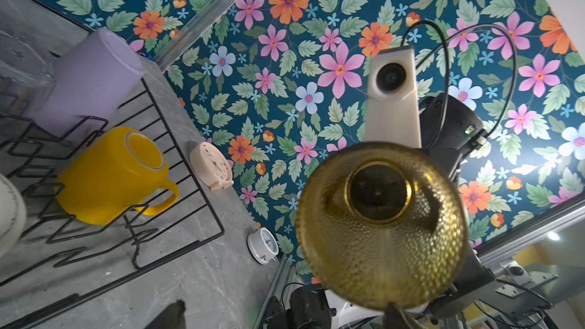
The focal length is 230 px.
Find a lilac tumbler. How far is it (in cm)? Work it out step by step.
Location: (99, 72)
Opposite edges: (48, 131), (123, 39)
Apparent size = √((123 - 48)² + (131 - 39)²) = 119 px
Real size ≈ 14.3 cm
Depth = focal length · real size / apparent size = 230 · 14.3 / 119 = 27.6 cm
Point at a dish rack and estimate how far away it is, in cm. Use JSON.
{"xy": [66, 248], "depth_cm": 27.1}
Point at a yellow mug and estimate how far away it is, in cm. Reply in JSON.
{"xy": [110, 180], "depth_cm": 25.2}
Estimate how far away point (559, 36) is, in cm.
58.4
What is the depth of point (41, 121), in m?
0.282
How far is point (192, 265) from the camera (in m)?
0.422
